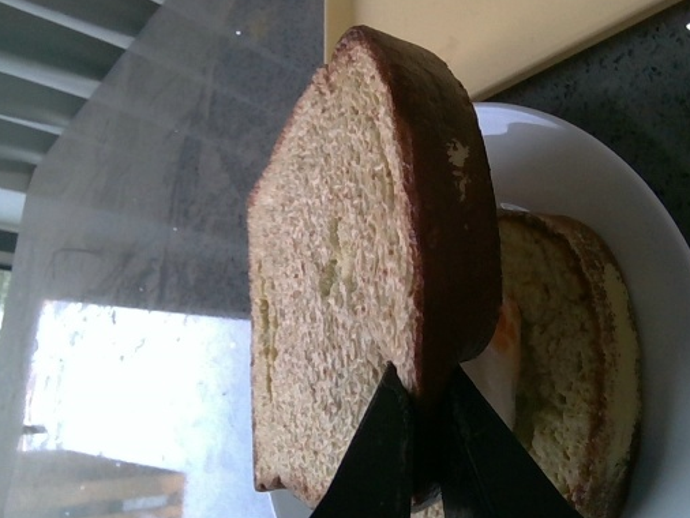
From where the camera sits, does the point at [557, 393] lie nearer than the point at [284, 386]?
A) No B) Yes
B
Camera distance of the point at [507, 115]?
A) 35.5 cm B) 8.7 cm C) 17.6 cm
C
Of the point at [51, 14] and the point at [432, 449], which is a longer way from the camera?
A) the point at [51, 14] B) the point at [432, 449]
A
